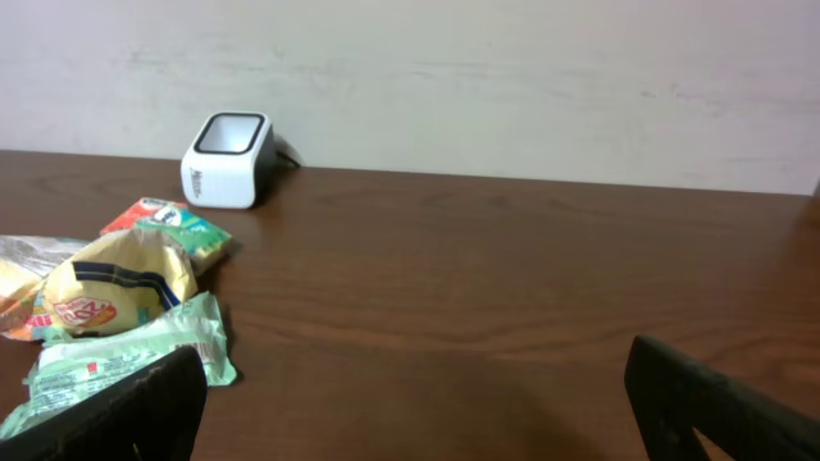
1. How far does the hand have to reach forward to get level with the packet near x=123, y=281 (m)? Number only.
0.178
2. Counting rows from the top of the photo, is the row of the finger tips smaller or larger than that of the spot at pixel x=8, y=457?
Smaller
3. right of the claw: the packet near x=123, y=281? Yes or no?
No
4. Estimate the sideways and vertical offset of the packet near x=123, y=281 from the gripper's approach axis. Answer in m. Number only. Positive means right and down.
[-0.202, 0.084]
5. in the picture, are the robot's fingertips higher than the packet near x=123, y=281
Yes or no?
No
